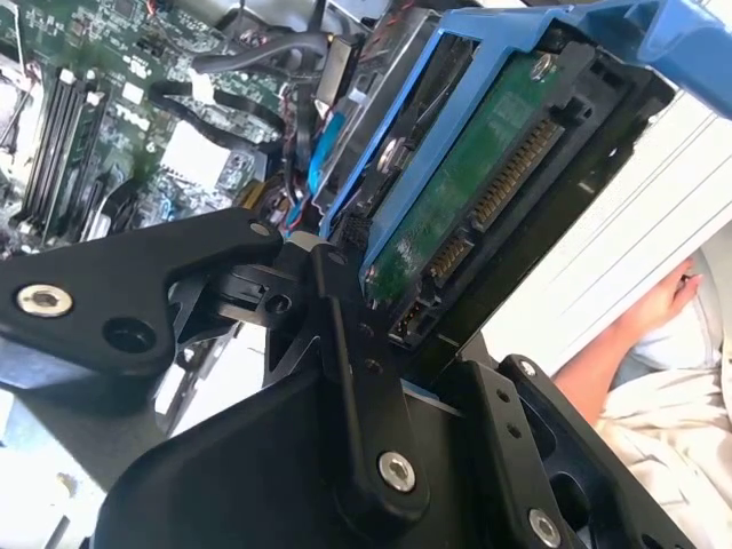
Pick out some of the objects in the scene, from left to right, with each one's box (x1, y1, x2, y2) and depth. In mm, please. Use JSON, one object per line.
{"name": "green motherboard", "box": [0, 0, 287, 225], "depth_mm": 325}
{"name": "black cable", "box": [149, 81, 286, 154], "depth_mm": 230}
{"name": "black cable", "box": [284, 144, 299, 207], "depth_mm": 295}
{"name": "black cable", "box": [295, 0, 327, 172], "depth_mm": 250}
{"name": "blue cable", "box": [308, 112, 345, 196], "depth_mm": 279}

